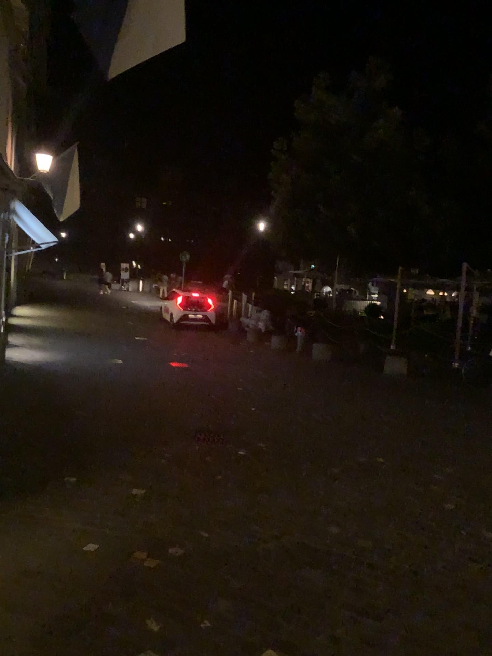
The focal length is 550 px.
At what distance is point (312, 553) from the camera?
135 inches

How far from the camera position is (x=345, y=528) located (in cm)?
386

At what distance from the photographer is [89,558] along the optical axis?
124 inches

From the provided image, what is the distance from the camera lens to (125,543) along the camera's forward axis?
3393 mm

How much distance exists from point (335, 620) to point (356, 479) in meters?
2.22

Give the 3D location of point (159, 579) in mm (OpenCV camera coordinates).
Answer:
(-471, 1411, 2986)

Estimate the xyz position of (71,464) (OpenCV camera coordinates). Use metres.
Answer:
(-1.50, 1.24, 4.73)

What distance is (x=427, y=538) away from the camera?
3785 mm

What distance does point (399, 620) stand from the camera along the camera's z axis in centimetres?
279

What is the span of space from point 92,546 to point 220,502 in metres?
1.14

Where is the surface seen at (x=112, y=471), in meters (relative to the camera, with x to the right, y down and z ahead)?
(-1.13, 1.29, 4.66)

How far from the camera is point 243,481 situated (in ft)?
15.4

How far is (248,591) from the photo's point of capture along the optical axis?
9.60 feet

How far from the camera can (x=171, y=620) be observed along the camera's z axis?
2.62m
